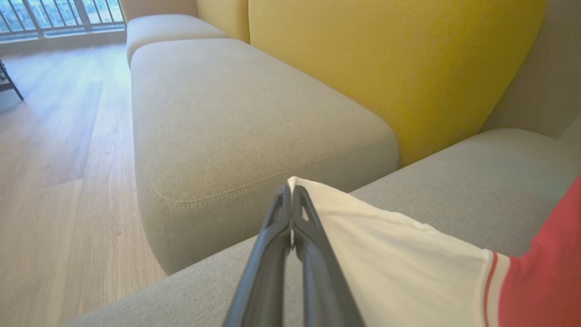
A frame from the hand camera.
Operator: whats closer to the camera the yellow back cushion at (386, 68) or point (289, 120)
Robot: Closer: point (289, 120)
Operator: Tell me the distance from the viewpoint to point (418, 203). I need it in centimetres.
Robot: The depth is 28.5 cm.
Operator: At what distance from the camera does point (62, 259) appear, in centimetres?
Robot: The camera is 58.7 cm from point (62, 259).
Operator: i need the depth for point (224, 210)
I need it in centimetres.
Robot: Maybe 35.5 cm.
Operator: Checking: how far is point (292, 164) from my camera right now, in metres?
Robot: Roughly 0.405 m.
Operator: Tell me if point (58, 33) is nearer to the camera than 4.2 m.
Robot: yes
